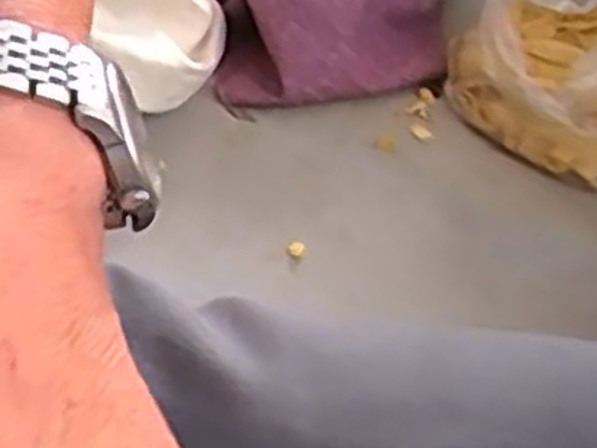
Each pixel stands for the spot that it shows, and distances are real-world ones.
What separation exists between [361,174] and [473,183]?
122 millimetres

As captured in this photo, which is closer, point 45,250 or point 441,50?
point 45,250

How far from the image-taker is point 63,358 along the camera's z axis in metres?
0.203

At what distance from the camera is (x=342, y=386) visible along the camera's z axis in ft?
0.956

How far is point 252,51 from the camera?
107.0 centimetres

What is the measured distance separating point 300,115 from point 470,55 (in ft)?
0.641

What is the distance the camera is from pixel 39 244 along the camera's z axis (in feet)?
0.671

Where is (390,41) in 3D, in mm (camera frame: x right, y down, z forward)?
(102, -203, 1077)

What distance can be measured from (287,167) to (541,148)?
27.1cm

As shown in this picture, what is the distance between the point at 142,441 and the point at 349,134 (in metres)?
0.845

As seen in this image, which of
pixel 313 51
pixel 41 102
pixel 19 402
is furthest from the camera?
pixel 313 51

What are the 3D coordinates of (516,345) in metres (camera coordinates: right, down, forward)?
(0.069, 0.039, 0.310)

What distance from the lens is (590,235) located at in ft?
3.256

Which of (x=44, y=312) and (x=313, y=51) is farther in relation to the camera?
(x=313, y=51)

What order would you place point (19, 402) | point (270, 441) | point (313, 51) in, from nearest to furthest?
point (19, 402), point (270, 441), point (313, 51)

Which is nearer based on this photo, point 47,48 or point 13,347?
point 13,347

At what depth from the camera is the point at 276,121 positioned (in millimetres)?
1052

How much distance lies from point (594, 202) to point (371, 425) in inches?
31.27

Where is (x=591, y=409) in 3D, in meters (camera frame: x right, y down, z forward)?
(0.084, 0.053, 0.279)

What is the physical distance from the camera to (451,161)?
1061 millimetres

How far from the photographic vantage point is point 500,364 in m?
0.299

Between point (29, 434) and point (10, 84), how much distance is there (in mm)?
75

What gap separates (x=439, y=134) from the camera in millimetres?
1085
